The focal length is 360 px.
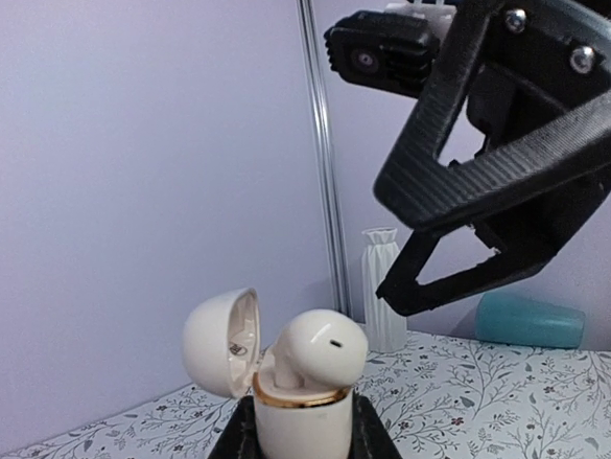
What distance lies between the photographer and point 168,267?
60.0cm

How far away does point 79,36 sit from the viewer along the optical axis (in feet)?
1.515

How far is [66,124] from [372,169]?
2.132 feet

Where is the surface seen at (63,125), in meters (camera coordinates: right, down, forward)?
(-0.384, -0.165, 0.460)

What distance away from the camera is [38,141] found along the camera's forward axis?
16.97 inches

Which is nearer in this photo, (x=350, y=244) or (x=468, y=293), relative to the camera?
(x=468, y=293)

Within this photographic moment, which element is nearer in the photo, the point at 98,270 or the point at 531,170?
the point at 531,170

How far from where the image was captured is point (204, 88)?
65.2 centimetres

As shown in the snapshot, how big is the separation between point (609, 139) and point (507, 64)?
0.126ft

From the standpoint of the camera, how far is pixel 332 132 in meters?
0.886

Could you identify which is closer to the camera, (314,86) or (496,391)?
(496,391)

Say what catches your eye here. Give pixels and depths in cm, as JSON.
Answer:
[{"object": "open charging case", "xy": [301, 434], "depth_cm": 6.2}]

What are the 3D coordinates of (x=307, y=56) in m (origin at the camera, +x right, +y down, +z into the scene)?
(0.006, -0.454, 0.866)

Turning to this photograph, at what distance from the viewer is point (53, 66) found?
17.21 inches

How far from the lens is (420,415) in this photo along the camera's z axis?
1.454 feet

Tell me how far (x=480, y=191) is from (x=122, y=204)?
1.914 feet

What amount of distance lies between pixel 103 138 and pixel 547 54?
0.602 metres

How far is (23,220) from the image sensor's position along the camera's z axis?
418 mm
